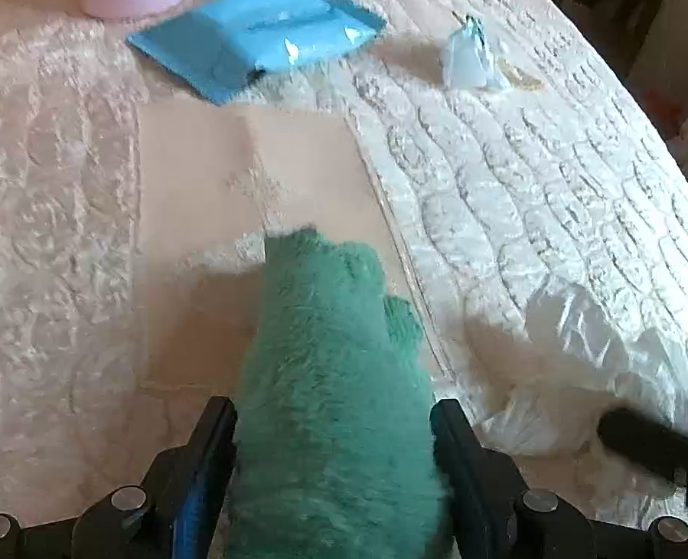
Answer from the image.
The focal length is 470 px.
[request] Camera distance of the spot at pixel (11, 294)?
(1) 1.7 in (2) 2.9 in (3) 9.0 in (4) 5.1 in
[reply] (4)
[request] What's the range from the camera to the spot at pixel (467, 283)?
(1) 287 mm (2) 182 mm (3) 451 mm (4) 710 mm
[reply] (2)
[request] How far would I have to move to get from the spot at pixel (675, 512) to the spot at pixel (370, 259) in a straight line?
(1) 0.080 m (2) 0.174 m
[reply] (2)
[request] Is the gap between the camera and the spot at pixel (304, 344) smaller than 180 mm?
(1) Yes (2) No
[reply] (1)
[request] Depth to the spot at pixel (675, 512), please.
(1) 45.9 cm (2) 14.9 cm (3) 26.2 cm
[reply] (2)
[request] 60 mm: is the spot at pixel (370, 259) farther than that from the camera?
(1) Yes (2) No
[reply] (1)
